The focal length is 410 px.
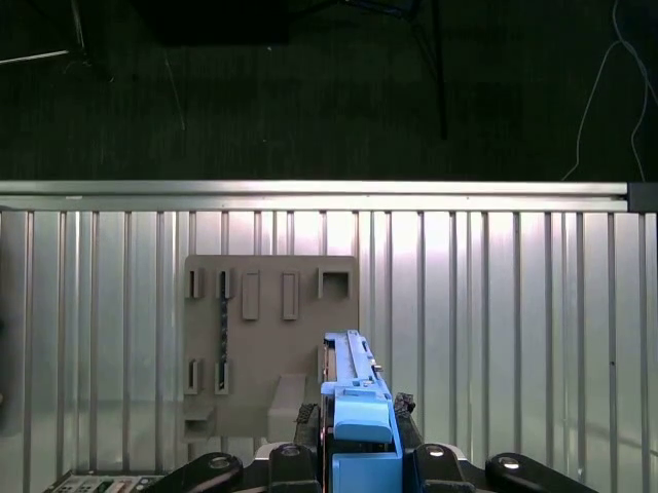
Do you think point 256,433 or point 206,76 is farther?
point 206,76

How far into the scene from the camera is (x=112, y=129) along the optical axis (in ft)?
4.226

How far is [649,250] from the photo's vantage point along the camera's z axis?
503mm

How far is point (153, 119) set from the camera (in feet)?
4.235

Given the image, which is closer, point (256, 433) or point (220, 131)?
point (256, 433)

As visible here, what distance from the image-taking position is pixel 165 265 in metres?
0.490

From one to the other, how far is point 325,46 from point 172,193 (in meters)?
1.023

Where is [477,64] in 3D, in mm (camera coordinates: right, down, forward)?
(486, -612, 1321)

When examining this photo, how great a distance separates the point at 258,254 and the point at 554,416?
416mm

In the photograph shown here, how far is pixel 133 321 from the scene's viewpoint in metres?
0.488

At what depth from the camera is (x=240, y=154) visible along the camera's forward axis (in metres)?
1.294

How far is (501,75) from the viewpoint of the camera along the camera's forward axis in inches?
52.11

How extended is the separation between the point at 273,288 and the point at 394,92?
103.3 centimetres

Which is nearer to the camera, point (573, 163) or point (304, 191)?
point (304, 191)

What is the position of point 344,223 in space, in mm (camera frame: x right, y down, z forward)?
(19, -34, 496)

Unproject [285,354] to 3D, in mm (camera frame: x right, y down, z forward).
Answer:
(-52, 123, 483)

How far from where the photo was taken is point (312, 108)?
51.21 inches

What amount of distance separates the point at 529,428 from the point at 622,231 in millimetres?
271

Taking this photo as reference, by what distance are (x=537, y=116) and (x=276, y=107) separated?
0.854 metres

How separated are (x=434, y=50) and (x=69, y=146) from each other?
121.5 centimetres

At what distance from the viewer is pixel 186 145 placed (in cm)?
129.2
